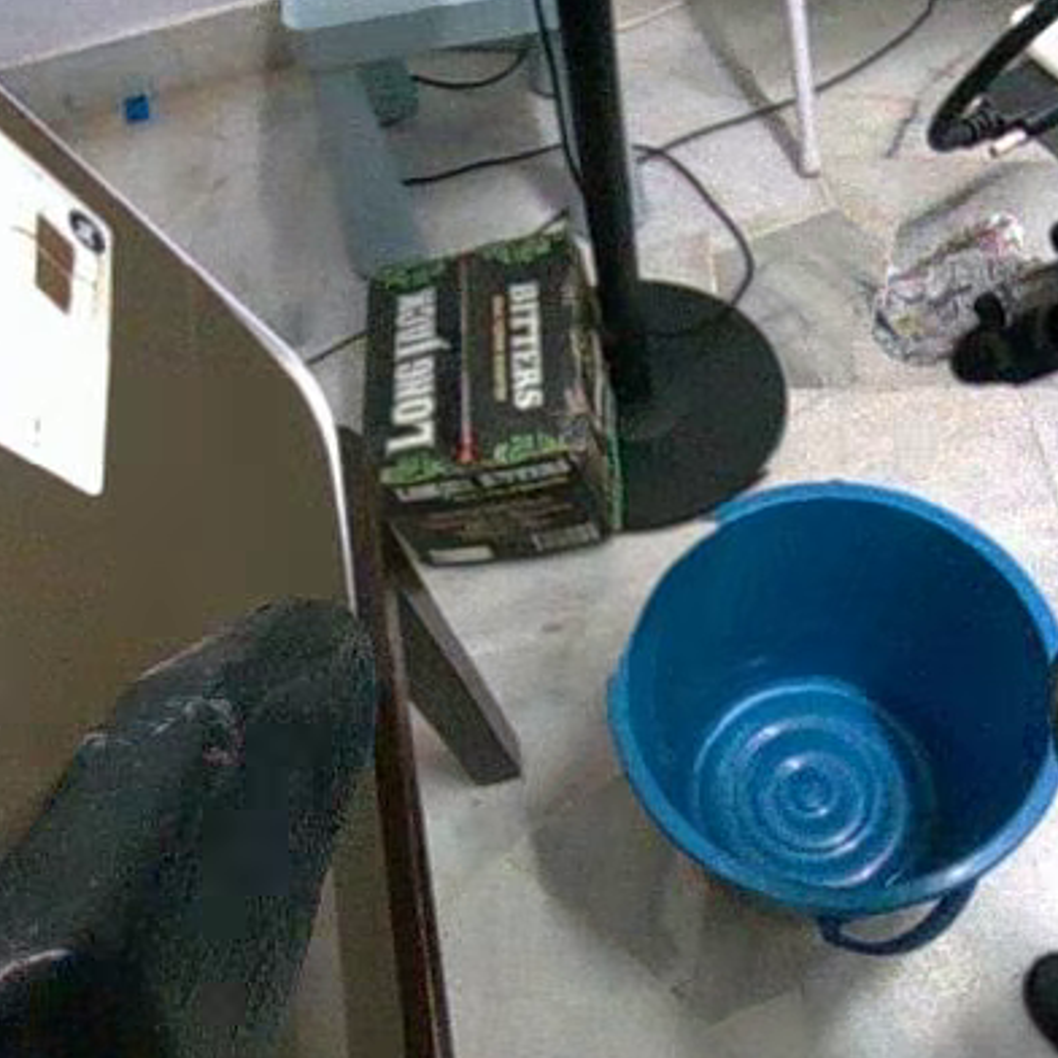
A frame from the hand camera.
the bucket near (829, 689) est. width: 26.5 cm.
depth at the bucket near (829, 689): 86.7 cm.
